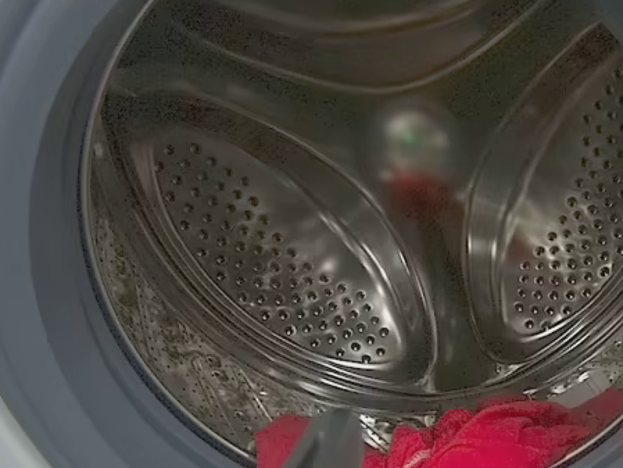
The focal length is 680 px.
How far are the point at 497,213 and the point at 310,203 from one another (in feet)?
0.55

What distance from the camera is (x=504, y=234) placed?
602 mm

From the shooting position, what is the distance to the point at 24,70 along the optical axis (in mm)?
251

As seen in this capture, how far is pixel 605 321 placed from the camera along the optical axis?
0.60m

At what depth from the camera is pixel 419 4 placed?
550 mm

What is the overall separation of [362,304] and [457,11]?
271 millimetres

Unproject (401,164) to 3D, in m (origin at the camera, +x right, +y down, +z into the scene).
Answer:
(0.080, -0.060, 0.613)

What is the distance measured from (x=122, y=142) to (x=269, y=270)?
15.8cm

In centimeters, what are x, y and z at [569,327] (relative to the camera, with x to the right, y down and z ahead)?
(24.5, 8.5, 61.4)

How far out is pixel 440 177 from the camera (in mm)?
607

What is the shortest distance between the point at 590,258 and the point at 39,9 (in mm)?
488

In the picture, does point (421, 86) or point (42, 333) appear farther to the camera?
point (421, 86)

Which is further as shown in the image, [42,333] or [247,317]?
[247,317]

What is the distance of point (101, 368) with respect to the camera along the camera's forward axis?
32.7cm

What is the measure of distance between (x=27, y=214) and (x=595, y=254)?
0.48 metres

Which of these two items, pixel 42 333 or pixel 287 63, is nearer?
pixel 42 333

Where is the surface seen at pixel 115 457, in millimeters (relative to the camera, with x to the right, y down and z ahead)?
(-81, 94, 298)

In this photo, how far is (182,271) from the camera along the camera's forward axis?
678mm

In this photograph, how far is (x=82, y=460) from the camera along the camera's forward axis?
0.30 meters

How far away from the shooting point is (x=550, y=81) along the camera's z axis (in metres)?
0.54

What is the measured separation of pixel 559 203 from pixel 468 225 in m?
0.09
